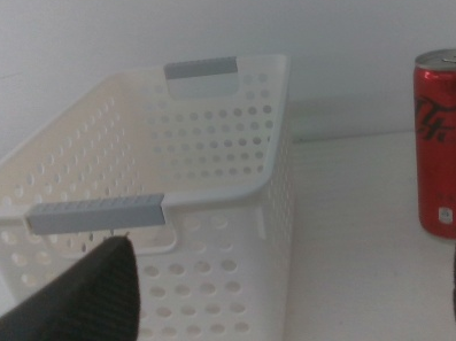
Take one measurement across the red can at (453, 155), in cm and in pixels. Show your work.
Physical size ≈ 15.0 cm
Endpoints: (453, 49), (453, 238)
Size in pixels = 238 − 49 = 189 px
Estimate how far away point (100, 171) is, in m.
0.45
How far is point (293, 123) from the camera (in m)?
0.64
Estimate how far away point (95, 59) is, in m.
0.61
